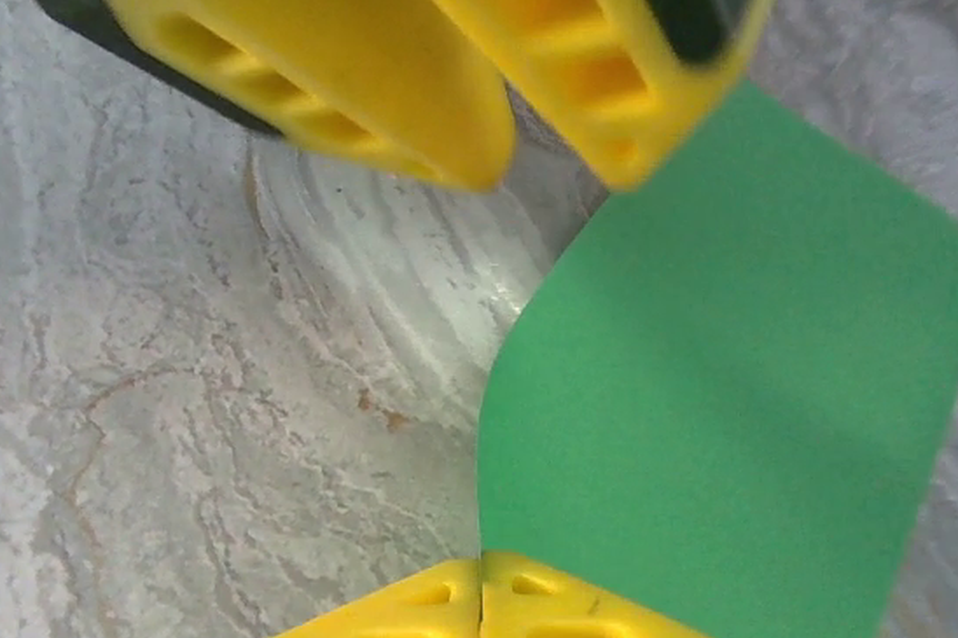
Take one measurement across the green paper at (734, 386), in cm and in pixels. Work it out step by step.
True size ≈ 10.1 cm
Edges: (549, 275), (922, 499)
Apparent size = √((922 - 549)² + (499 - 275)²) = 435 px
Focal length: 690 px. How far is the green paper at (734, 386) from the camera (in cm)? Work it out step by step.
Distance from the camera = focal length × true size / apparent size = 690 × 10.1 / 435 = 16.0 cm
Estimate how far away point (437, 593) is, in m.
0.081
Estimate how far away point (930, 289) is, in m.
0.183
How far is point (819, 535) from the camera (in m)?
0.146
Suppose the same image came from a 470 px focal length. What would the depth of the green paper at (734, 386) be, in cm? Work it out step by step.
Distance from the camera = focal length × true size / apparent size = 470 × 10.1 / 435 = 10.9 cm
